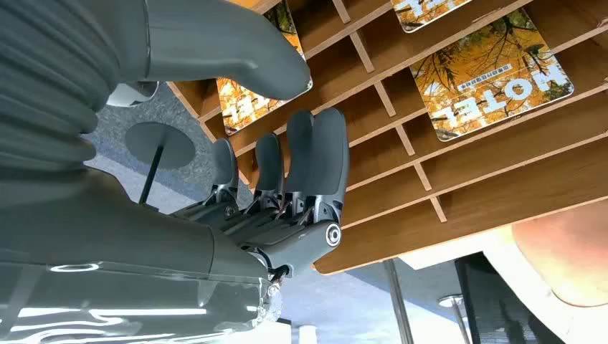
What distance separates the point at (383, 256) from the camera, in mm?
About 167 millimetres.

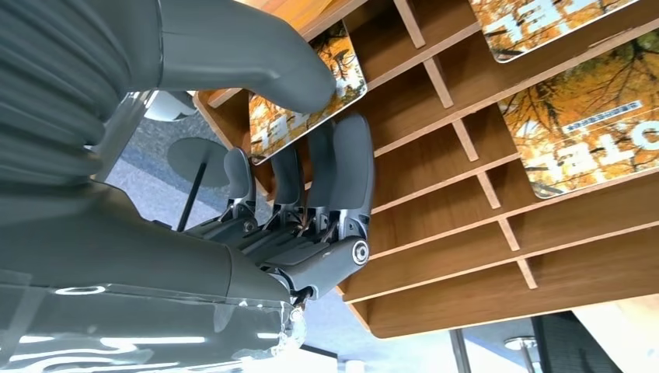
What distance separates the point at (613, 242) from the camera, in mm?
About 127 millimetres.

